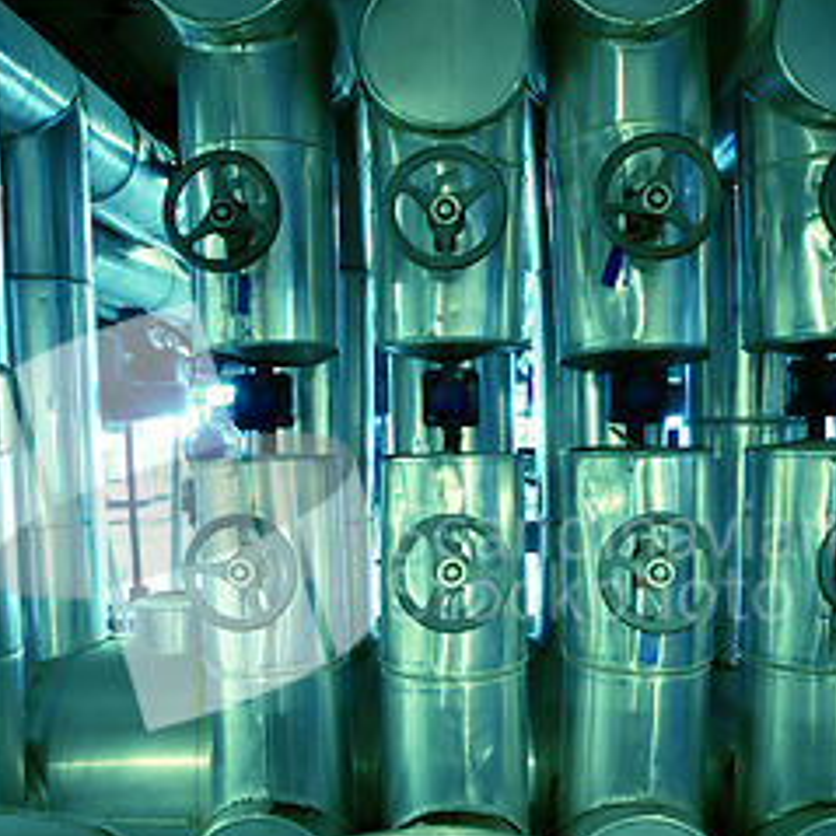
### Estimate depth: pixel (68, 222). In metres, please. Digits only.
3.52

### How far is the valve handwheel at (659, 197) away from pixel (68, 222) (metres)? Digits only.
2.07

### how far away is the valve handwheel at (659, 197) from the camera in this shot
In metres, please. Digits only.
2.43

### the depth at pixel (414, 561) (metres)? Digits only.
2.61

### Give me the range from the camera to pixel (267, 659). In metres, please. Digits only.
2.75

